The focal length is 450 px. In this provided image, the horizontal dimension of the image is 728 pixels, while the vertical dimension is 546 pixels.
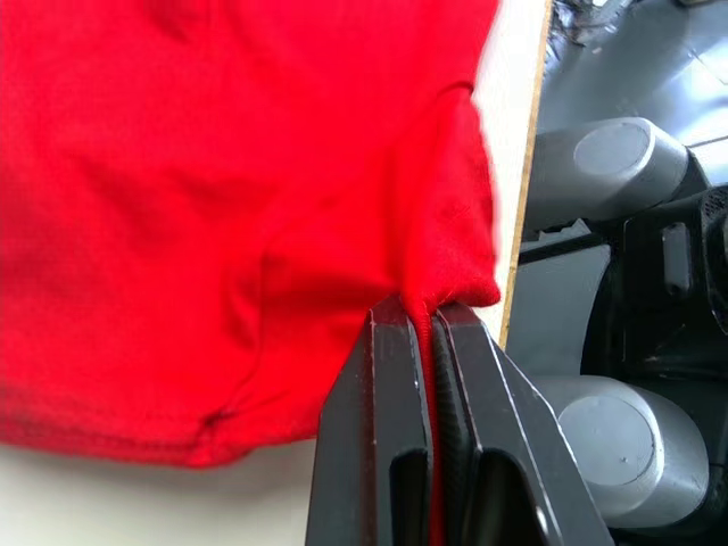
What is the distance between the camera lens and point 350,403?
6.4cm

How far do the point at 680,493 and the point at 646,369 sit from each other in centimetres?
8.5

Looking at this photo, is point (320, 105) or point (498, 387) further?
point (320, 105)

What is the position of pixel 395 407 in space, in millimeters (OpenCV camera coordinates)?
(4, 19, 62)

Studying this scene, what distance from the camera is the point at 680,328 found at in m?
0.30

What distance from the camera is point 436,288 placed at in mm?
84

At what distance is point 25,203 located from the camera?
0.12 meters

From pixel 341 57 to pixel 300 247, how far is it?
0.08 metres

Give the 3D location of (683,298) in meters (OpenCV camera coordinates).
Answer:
(0.220, 0.018, 0.305)

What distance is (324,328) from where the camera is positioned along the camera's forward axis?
0.11 meters

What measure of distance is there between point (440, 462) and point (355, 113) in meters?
0.13

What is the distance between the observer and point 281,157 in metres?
0.15

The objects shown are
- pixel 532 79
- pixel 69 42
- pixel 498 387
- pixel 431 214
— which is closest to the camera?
pixel 498 387

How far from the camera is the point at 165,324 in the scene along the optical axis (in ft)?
0.40

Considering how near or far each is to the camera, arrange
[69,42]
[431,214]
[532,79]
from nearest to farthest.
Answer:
[431,214]
[69,42]
[532,79]

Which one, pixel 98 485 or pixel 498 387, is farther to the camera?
pixel 98 485

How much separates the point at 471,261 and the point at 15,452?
118 millimetres

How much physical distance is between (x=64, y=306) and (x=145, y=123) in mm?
61

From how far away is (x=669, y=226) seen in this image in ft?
1.09

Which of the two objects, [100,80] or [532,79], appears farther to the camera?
[532,79]

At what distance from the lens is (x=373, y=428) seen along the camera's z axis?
60 millimetres

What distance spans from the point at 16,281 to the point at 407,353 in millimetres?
110

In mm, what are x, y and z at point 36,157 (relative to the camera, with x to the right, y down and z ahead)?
(-95, -33, 128)
